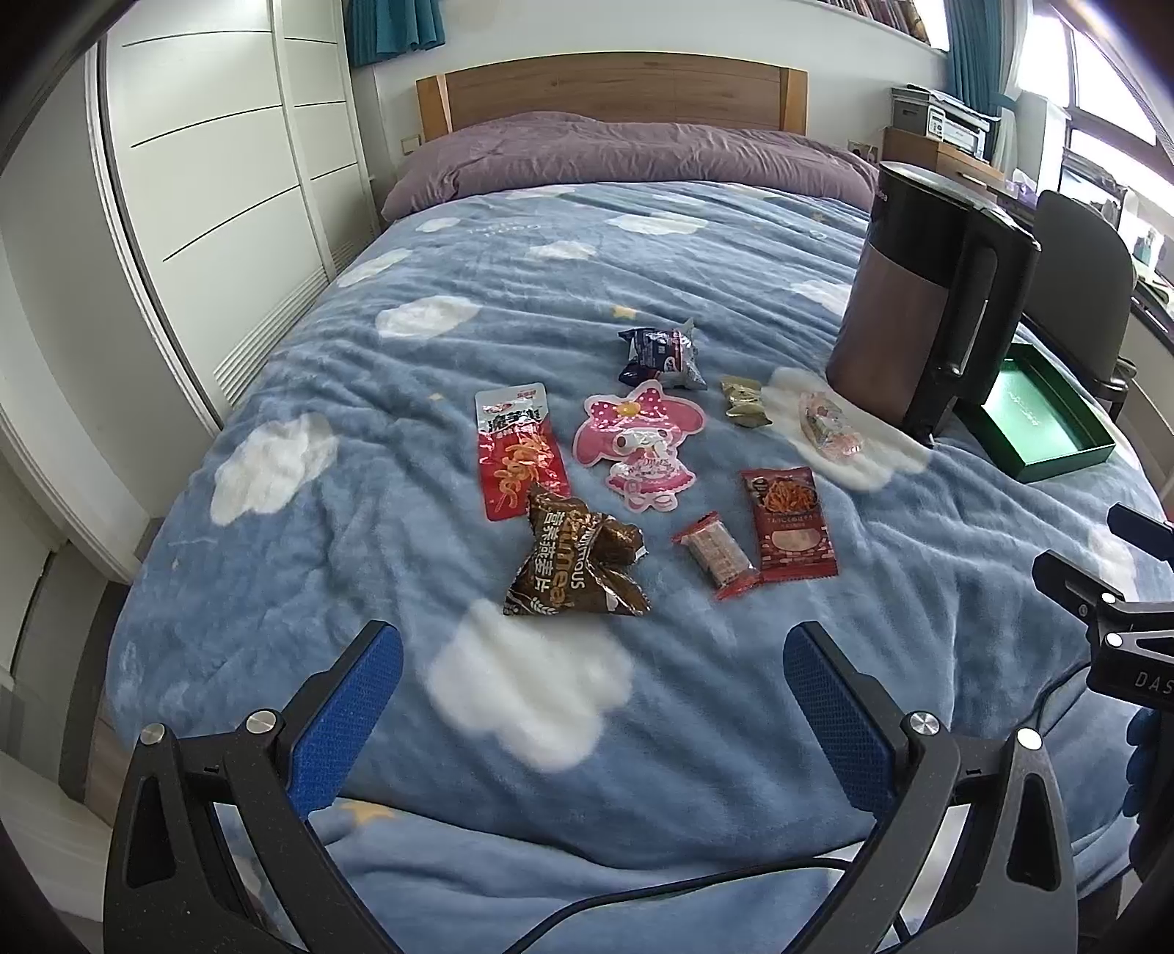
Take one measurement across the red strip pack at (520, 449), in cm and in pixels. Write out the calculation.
Physical size ≈ 6.3 cm
Opposite edges: (478, 457), (557, 444)
Apparent size = √((557 - 478)² + (457 - 444)²) = 80 px
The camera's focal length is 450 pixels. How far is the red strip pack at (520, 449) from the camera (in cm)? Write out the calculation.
Distance = focal length · physical size / apparent size = 450 · 6.3 / 80 = 35.4 cm
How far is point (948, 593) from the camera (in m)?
0.23
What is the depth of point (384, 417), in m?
0.40
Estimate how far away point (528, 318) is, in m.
0.48
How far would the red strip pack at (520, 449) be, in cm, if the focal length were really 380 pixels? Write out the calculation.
Distance = focal length · physical size / apparent size = 380 · 6.3 / 80 = 29.9 cm
